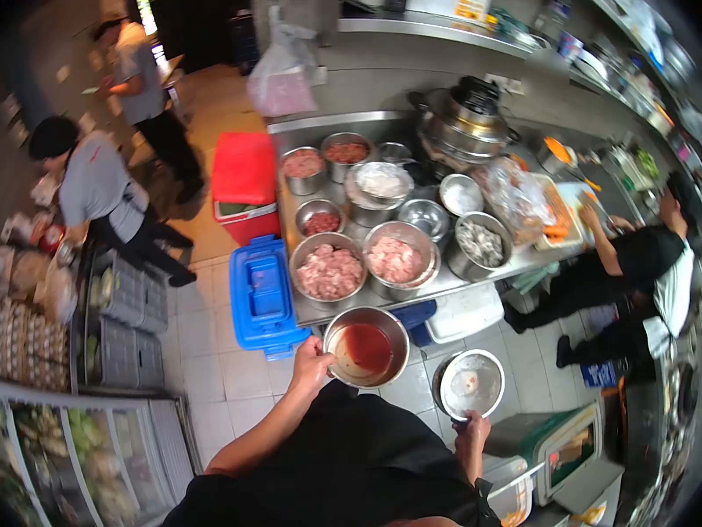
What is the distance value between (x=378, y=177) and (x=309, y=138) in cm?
41.7

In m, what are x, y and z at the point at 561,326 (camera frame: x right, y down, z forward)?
(1.887, 0.558, 1.815)

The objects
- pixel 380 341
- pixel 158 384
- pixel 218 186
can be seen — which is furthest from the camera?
pixel 158 384

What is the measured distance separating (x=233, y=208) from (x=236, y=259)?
0.22 m

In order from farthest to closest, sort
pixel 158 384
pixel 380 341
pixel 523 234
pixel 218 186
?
1. pixel 158 384
2. pixel 218 186
3. pixel 523 234
4. pixel 380 341

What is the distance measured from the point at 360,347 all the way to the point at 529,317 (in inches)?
71.08

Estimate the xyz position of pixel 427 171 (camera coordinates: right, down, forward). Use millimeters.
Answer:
(297, -354, 973)

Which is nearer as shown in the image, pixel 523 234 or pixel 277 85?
pixel 277 85

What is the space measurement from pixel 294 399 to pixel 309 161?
2.512 feet

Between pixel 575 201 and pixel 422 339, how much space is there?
131.9 centimetres

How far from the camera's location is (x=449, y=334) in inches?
49.82

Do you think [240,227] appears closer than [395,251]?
No

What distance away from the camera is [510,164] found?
0.77 metres

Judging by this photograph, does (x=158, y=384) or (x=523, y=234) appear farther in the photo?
(x=158, y=384)

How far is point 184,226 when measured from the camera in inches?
70.38

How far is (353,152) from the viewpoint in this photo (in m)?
0.93

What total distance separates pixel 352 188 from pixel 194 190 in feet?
5.84

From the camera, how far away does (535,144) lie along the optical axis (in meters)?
1.14

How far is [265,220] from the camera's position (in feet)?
3.62

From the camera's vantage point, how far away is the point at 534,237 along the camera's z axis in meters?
0.81

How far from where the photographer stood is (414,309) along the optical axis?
1051mm

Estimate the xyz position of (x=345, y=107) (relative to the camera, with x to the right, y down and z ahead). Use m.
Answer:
(-0.017, -0.563, 0.860)

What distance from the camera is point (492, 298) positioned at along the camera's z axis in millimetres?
1345
